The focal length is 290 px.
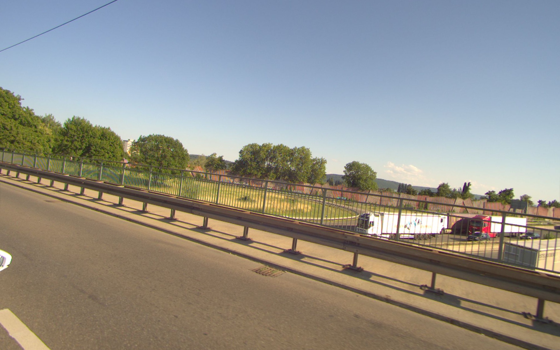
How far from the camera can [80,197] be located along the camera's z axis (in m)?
10.8

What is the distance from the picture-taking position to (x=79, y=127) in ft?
235

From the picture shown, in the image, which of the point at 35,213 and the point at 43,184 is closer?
the point at 35,213

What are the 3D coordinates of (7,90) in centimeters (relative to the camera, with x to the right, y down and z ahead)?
(-4447, -1443, 4668)

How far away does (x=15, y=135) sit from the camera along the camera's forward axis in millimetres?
40734

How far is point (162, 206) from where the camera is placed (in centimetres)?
788

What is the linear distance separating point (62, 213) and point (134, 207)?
220 centimetres

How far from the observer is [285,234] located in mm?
5838

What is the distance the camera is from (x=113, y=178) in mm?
15870

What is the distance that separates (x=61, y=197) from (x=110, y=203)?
1.81 m

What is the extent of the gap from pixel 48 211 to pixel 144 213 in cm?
236

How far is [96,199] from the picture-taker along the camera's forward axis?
35.1ft

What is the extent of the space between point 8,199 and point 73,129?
74894mm

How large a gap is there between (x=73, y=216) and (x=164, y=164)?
250 feet

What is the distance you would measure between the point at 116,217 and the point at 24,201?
368 centimetres

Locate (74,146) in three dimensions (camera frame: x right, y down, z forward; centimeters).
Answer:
(-5208, -877, 7246)

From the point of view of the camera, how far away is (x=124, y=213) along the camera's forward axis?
846cm

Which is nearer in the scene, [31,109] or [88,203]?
[88,203]

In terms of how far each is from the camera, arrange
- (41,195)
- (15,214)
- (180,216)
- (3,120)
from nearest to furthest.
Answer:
(15,214) < (180,216) < (41,195) < (3,120)

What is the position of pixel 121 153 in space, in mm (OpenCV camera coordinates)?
(-43984, -7737, 79294)

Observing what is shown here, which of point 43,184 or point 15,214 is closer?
point 15,214

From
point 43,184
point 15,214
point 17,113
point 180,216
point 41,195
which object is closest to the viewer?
point 15,214

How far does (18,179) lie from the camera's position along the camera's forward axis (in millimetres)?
14133
